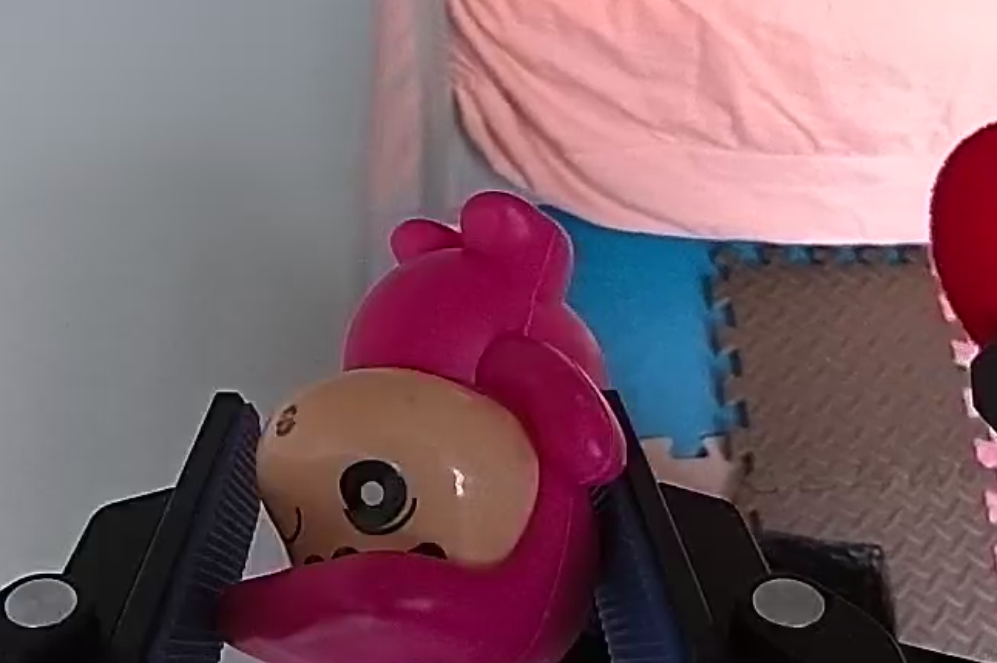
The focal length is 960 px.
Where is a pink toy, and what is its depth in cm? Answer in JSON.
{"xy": [442, 491], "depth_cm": 8.8}
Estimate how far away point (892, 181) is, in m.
0.940
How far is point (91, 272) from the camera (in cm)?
22.1
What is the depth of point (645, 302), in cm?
106.7
